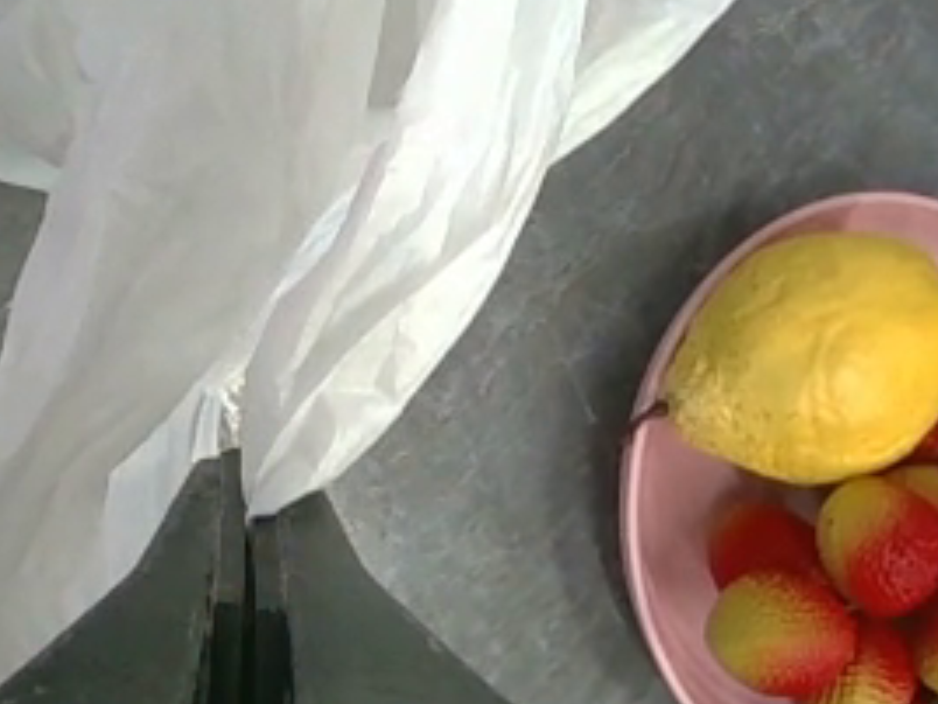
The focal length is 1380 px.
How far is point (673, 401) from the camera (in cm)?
40.5
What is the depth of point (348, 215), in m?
0.127
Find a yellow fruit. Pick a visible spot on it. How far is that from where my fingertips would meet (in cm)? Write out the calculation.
Where the fingertips would meet: at (253, 485), depth ~ 14.9 cm
Yellow fruit: at (820, 362), depth ~ 38.1 cm
Ahead = object depth - fingertip depth = 38.1 - 14.9 = 23.2 cm
Right of the fingertips ~ 15.5 cm
Down from the fingertips ~ -0.5 cm
Total distance = sqrt(ahead**2 + right**2 + down**2) = sqrt(23.2**2 + 15.5**2 + (-0.5)**2) = 27.9 cm
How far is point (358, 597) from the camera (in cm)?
10.5
